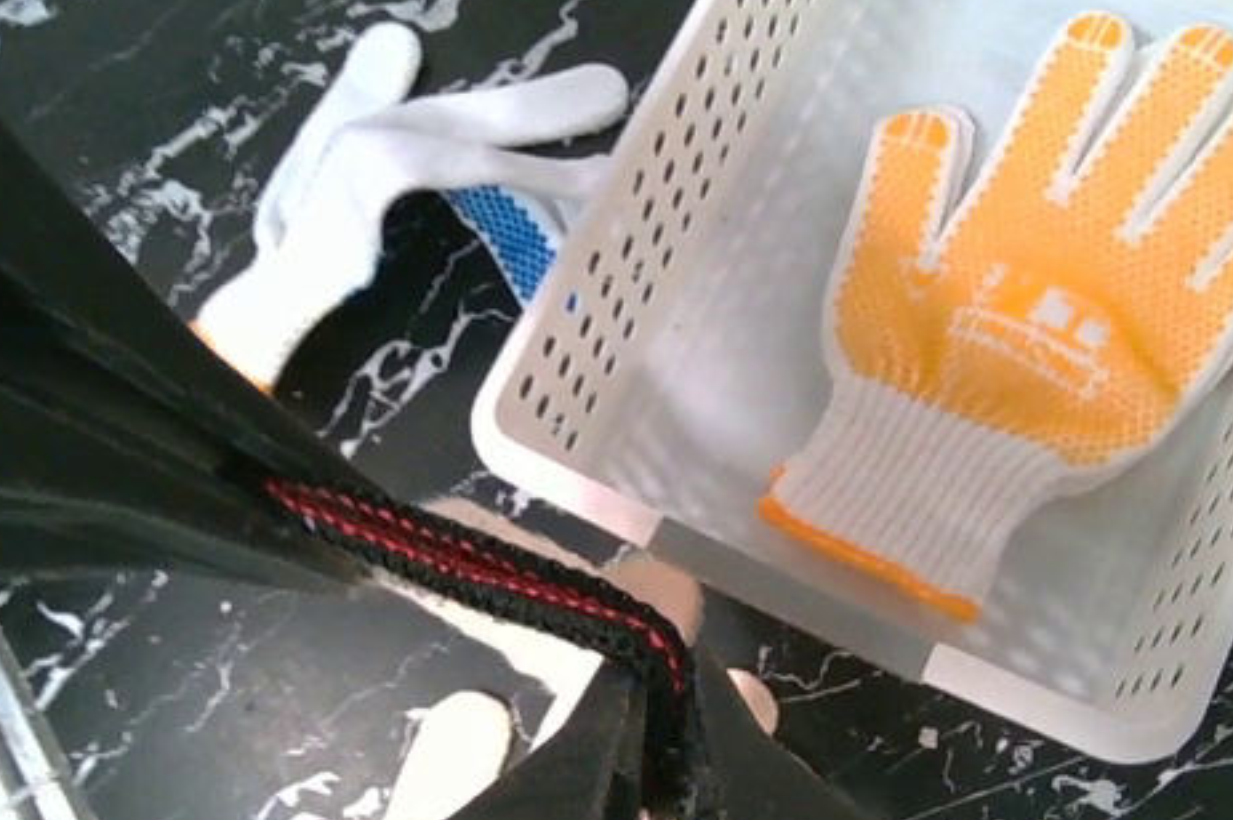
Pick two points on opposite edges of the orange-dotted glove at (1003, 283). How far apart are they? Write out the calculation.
Real size ≈ 13.2 cm
Edges: (853, 215), (1212, 379)
Apparent size = √((1212 - 853)² + (379 - 215)²) = 395 px
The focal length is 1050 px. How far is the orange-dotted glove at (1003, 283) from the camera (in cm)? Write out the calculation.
Distance from the camera = focal length × real size / apparent size = 1050 × 13.2 / 395 = 35.1 cm
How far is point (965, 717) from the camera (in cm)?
34.0
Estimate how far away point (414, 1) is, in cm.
44.4
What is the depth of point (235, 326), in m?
0.38
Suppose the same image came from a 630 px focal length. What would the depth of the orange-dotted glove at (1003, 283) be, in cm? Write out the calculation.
Distance from the camera = focal length × real size / apparent size = 630 × 13.2 / 395 = 21.1 cm
